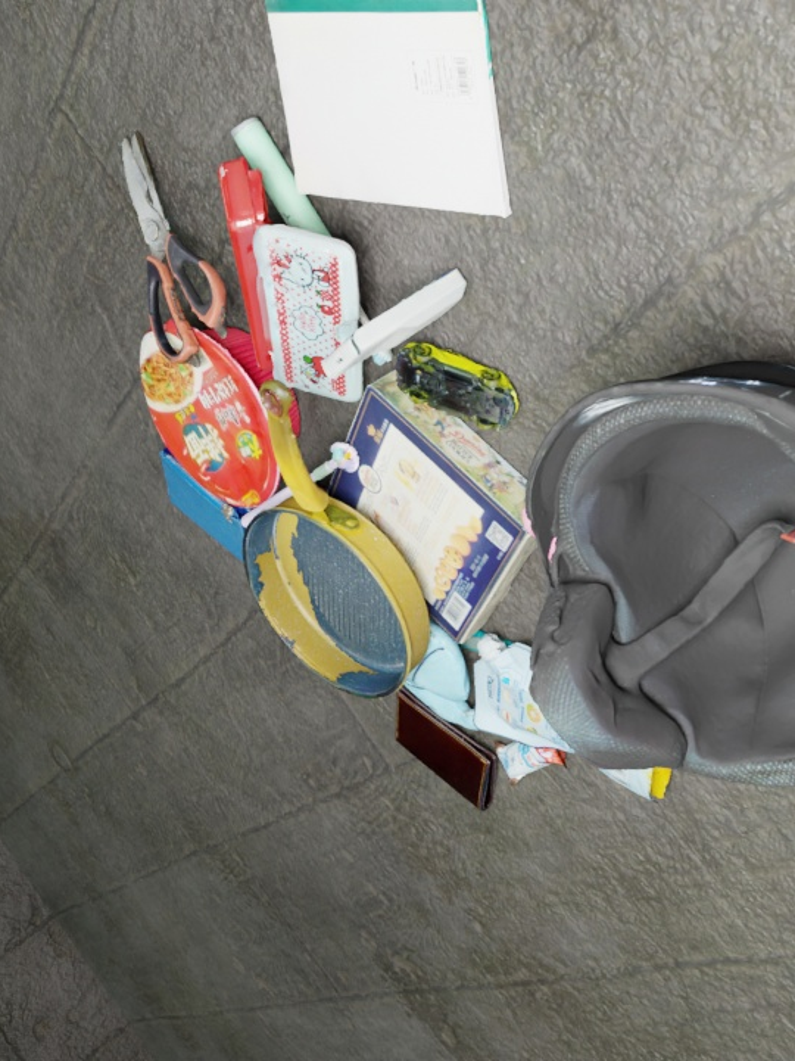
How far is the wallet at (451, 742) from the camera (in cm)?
134.4
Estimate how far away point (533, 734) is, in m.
1.131
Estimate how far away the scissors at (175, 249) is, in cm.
119.7
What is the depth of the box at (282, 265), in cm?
109.0
